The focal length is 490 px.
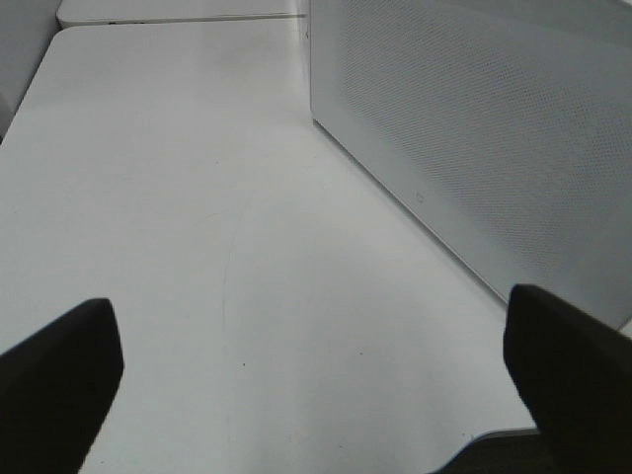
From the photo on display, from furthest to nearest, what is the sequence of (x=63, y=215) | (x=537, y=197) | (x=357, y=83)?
(x=63, y=215) > (x=357, y=83) > (x=537, y=197)

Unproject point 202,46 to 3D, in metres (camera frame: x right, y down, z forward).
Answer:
(-0.148, -0.224, 0.652)

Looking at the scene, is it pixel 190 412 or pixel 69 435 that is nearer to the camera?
pixel 69 435

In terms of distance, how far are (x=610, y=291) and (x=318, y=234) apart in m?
0.235

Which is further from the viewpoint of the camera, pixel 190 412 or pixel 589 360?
pixel 190 412

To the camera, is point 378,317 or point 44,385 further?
point 378,317

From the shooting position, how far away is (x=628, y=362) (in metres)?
0.083

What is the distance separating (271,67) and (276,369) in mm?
396

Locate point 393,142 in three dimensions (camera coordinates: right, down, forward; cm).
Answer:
(7.0, -6.4, 43.0)

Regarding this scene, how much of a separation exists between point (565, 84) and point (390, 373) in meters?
0.231

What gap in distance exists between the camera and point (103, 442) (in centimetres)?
34.1

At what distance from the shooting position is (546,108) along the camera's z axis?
28.3 cm

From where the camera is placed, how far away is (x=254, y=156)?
1.705ft

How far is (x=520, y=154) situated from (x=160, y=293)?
0.300m

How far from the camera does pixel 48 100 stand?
582 mm

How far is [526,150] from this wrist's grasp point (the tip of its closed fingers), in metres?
0.241

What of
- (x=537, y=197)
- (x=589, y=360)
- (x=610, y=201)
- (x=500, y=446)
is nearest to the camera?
(x=589, y=360)

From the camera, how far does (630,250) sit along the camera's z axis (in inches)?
10.88

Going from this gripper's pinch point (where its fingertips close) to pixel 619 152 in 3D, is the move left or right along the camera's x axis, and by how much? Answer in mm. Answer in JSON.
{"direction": "right", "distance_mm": 160}

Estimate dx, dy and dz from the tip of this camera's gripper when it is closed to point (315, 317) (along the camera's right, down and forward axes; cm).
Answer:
(0.1, 5.2, 27.9)

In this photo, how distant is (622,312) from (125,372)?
1.125 feet

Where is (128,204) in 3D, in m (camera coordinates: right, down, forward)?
(-0.181, -0.010, 0.478)

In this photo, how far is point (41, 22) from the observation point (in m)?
0.657

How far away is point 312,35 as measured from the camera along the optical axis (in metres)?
0.466

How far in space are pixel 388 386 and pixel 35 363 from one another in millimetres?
312

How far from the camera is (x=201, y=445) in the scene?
33.9 cm

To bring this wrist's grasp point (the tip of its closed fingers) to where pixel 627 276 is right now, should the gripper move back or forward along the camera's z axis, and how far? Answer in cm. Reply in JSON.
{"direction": "forward", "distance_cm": 16.5}
